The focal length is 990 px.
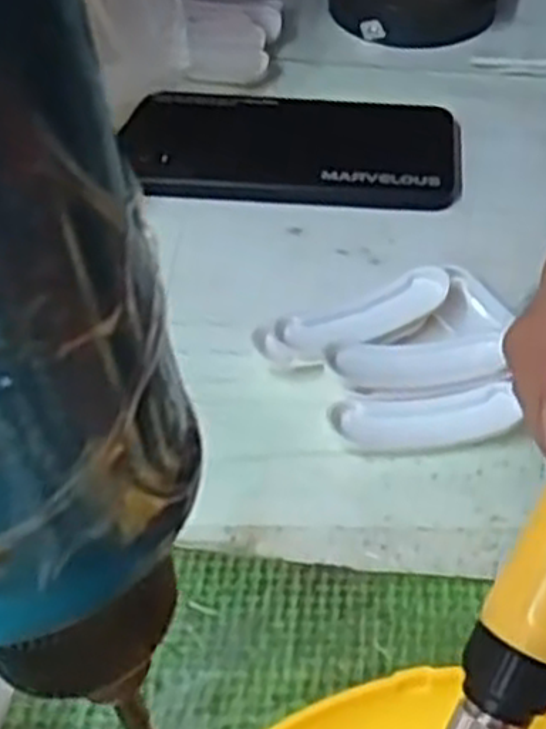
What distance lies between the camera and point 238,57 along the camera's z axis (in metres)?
0.522

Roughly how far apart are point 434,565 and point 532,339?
0.125 m

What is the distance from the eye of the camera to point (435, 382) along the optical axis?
36.2 centimetres

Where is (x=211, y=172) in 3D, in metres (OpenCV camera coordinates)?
(-0.027, -0.088, 0.451)

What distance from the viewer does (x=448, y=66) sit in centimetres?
52.6

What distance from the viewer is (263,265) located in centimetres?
41.9

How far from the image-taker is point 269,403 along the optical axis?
14.57 inches

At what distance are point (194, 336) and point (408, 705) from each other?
0.183 m

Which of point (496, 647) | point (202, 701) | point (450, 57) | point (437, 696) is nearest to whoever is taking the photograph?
point (496, 647)

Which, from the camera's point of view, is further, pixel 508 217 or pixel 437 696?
pixel 508 217

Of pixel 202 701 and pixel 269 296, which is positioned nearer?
pixel 202 701

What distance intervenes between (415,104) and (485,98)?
4.1cm

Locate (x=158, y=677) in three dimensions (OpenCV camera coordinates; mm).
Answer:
(-30, 84, 289)

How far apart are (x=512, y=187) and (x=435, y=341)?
117 mm

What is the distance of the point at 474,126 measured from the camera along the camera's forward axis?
481 millimetres

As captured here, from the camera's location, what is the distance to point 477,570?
12.61 inches

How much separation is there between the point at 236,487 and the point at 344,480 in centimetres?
3.7

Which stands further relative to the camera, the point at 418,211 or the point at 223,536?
the point at 418,211

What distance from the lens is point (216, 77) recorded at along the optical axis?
0.518m

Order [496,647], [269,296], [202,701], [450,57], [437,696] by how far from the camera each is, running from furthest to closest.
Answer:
1. [450,57]
2. [269,296]
3. [202,701]
4. [437,696]
5. [496,647]

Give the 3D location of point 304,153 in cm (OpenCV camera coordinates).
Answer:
(1.5, -9.9, 45.8)

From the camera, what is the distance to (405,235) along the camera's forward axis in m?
0.429

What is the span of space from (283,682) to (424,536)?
7.1 centimetres
